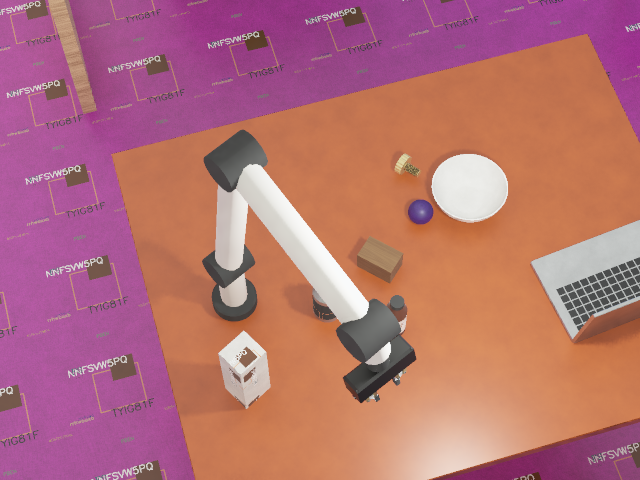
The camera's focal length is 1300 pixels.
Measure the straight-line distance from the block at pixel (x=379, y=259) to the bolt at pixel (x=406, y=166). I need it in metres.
0.26 metres
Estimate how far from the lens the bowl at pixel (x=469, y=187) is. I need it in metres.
2.96 metres
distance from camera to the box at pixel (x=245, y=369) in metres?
2.56 metres
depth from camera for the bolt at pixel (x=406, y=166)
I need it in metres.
2.96 metres
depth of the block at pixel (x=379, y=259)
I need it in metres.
2.83 metres
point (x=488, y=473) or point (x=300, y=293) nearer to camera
point (x=300, y=293)
